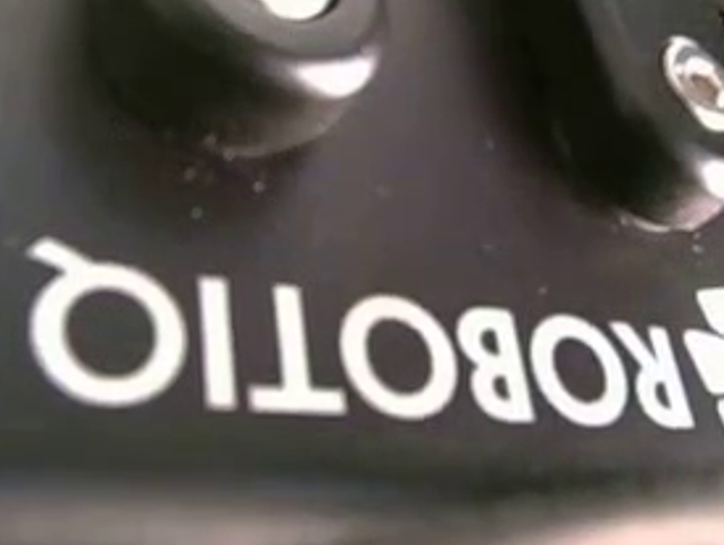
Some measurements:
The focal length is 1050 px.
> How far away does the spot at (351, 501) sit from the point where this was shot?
6.1 cm
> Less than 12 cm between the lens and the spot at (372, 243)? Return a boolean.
true
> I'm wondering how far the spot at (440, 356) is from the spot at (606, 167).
2.2 cm
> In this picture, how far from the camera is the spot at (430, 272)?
7.1 cm
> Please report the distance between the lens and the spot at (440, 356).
6.8 cm
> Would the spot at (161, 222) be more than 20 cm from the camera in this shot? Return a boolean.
false
